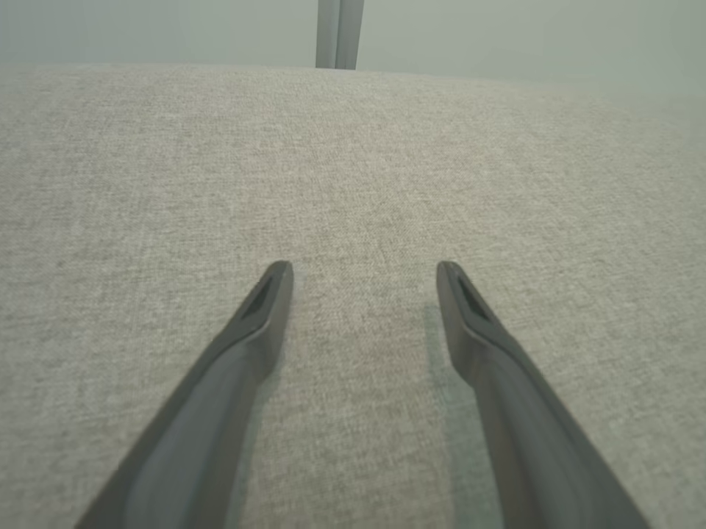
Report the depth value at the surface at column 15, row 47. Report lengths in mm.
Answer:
439 mm.
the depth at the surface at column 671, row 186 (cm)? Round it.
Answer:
19 cm.
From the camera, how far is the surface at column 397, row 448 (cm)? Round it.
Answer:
9 cm.
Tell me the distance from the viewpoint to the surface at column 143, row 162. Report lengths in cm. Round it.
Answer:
14 cm.
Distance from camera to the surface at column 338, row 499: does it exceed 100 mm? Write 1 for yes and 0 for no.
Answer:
0
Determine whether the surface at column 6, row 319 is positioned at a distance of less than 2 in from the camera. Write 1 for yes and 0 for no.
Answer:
0
